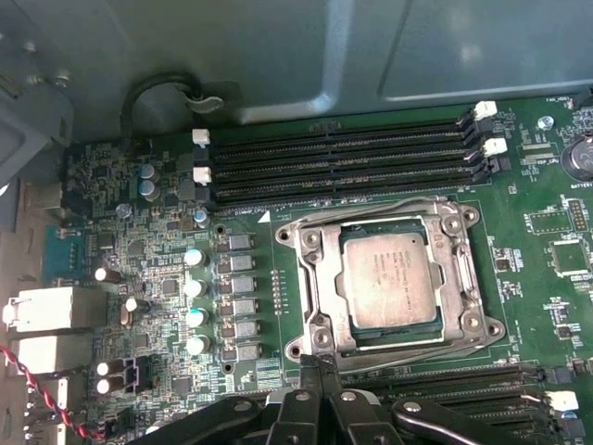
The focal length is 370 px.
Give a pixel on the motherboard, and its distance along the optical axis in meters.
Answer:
(168, 279), 0.180 meters

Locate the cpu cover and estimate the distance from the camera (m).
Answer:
(394, 211), 0.184 m

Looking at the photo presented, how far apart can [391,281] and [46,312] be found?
148mm

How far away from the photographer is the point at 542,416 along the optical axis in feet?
0.502

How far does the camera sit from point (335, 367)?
142 mm

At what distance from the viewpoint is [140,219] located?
18.8 cm

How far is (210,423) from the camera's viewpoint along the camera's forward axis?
0.303ft

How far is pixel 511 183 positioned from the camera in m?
0.188

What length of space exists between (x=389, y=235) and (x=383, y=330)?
0.044 meters

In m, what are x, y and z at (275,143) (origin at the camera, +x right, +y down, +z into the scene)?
(-0.011, -0.043, 0.192)

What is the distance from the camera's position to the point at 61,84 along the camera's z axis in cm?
15.0

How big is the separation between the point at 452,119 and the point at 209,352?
170mm

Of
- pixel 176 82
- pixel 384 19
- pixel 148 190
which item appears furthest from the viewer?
pixel 148 190

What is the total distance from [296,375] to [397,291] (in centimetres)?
6.1

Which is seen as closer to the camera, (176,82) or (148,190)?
(176,82)

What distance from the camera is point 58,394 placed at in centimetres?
15.5

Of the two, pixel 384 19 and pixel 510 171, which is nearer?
pixel 384 19

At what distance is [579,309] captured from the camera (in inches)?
6.79

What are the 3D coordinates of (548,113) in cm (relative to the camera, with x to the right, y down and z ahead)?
(13.8, -6.2, 19.8)
